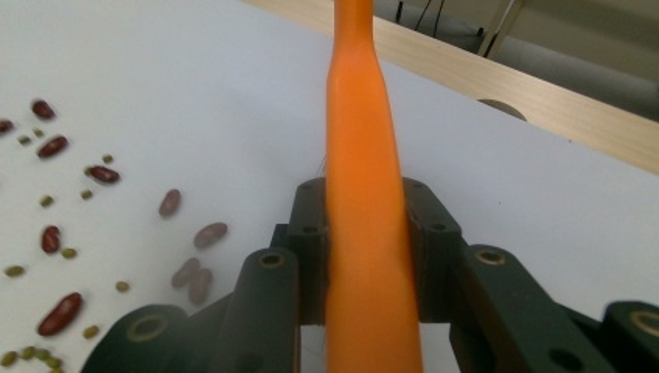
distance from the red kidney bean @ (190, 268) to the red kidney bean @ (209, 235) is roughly 2 centimeters
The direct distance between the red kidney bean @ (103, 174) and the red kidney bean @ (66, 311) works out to 7 centimeters.
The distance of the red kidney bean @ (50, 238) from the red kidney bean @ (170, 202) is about 5 centimeters.
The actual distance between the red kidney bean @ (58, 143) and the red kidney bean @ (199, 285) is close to 12 centimeters.
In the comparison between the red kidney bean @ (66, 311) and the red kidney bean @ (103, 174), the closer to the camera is the red kidney bean @ (66, 311).
